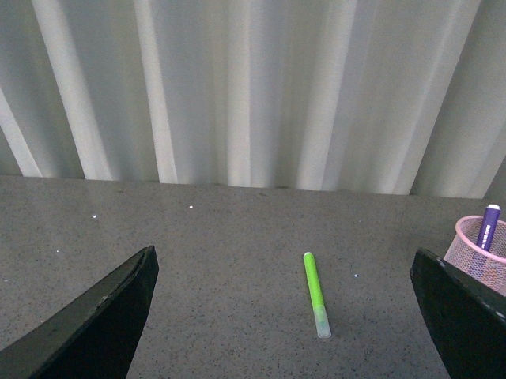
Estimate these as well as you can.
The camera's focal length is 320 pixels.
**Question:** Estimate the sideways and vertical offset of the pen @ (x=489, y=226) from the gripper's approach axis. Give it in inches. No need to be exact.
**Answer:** It's 12 in right and 7 in down.

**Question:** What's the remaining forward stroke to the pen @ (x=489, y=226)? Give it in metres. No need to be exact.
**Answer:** Estimated 0.25 m.

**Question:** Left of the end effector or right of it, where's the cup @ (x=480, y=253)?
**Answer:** My answer: right.

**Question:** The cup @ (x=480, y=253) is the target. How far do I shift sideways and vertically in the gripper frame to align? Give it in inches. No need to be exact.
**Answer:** Shift 10 in right and 7 in down.

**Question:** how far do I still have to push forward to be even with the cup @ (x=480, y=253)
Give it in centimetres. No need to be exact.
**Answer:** Around 20 cm to go.

